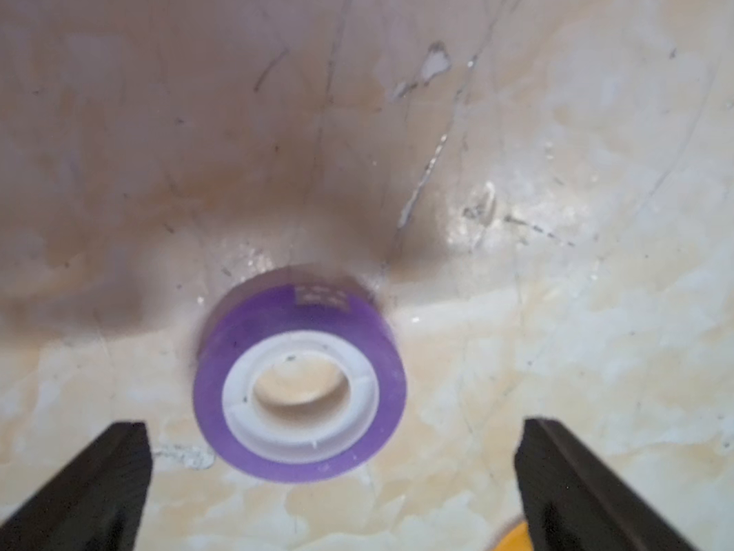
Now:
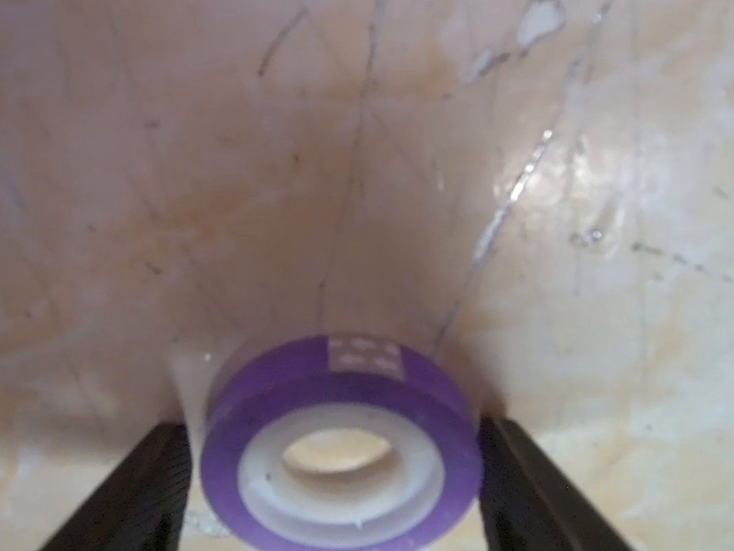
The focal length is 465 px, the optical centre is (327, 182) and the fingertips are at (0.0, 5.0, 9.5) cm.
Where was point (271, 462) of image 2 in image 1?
[248, 387]
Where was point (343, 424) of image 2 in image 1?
[305, 349]
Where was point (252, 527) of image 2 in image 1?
[231, 445]
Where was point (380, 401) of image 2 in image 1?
[333, 330]
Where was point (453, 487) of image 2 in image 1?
[387, 403]
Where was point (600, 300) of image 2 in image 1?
[486, 258]
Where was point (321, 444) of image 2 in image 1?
[286, 378]
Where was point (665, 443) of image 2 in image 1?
[542, 376]
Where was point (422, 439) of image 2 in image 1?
[363, 363]
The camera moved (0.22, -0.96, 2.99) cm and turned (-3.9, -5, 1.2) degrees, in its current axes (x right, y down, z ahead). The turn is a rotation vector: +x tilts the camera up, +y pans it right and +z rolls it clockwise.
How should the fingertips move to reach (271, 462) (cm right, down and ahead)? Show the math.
Same point in image 1: (248, 387)
Lens distortion: small
Without the rotation = (248, 387) rotated by (3.9, 5, -1.2) degrees = (295, 349)
Disparity in y = 349 - 462 = -113 px
Pixels from centre = 349 - 182 = 167 px
Depth = (focal length · move down - pixels from centre · move ahead) / disparity = (465 · (-0.96) - 167 · 2.99) / (-113) = (-446.4 - 499.33) / (-113) = -945.73 / (-113) = 8.4 cm
Right of the camera ≈ -1.0 cm
Down from the camera ≈ 4.7 cm
Offset = (right, down, depth) - fingertips = (-1.0, 4.7, 8.4) - (0.0, 5.0, 9.5) = (-1.0, -0.3, -1.1) cm
Between the fingers? yes
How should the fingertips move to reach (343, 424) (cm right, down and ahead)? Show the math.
Same point in image 1: (305, 349)
Lens distortion: small
Without the rotation = (305, 349) rotated by (3.9, 5, -1.2) degrees = (349, 314)
Disparity in y = 314 - 424 = -110 px
Pixels from centre = 314 - 182 = 132 px
Depth = (focal length · move down - pixels from centre · move ahead) / disparity = (465 · (-0.96) - 132 · 2.99) / (-110) = (-446.4 - 394.68) / (-110) = -841.08 / (-110) = 7.6 cm
Right of the camera ≈ 0.3 cm
Down from the camera ≈ 3.7 cm
Offset = (right, down, depth) - fingertips = (0.3, 3.7, 7.6) - (0.0, 5.0, 9.5) = (0.3, -1.3, -1.9) cm
Between the fingers? no
